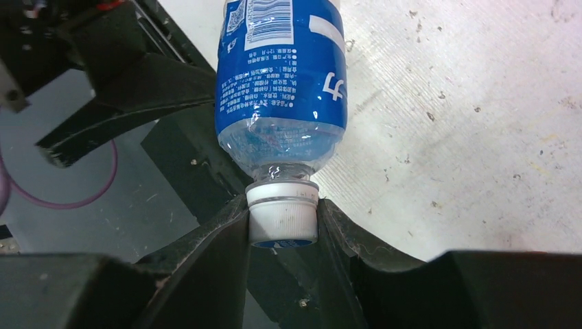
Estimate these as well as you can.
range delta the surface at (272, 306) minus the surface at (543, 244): 10.3 centimeters
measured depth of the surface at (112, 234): 48.7 centimeters
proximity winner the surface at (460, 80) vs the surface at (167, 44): the surface at (460, 80)
